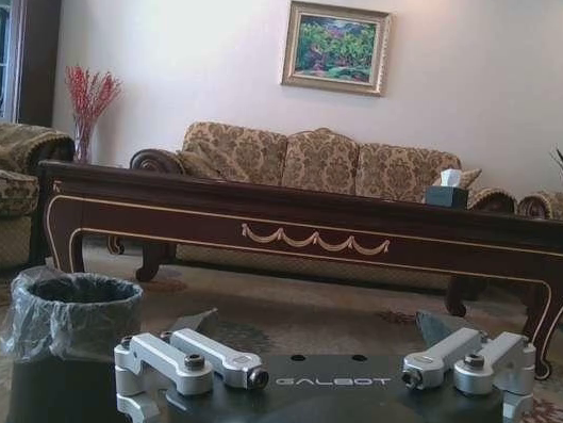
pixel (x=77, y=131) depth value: 3.22 metres.
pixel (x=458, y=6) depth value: 3.28 metres.
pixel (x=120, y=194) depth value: 1.30 metres.
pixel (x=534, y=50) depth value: 3.27 metres.
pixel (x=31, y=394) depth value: 0.73 metres.
